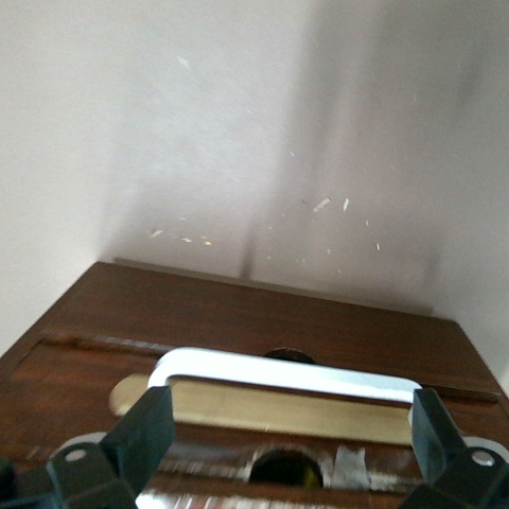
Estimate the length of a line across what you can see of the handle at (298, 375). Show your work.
Physical size ≈ 14.7 cm
Edge pixels: (155, 367), (416, 383)
Size in pixels = √((416 - 155)² + (383 - 367)²) = 261 px
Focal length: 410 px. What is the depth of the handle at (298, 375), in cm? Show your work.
Depth = focal length · physical size / size in pixels = 410 · 14.7 / 261 = 23.1 cm
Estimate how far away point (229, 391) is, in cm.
23.2
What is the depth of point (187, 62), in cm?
29.8
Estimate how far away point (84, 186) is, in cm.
33.1
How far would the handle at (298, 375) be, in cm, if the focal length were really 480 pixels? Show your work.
Depth = focal length · physical size / size in pixels = 480 · 14.7 / 261 = 27.0 cm
